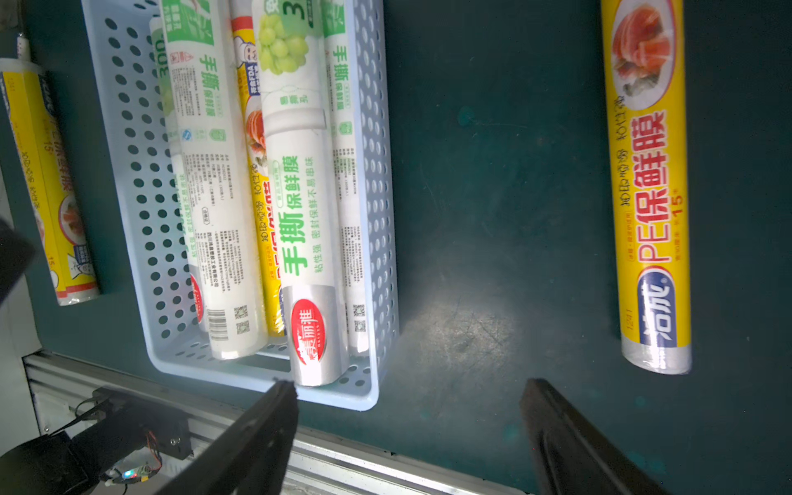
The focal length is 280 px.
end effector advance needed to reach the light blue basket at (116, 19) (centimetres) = 24.4
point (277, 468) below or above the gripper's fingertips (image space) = below
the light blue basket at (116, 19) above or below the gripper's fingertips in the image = above
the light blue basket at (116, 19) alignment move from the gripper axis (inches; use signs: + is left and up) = (+10.5, +5.6)
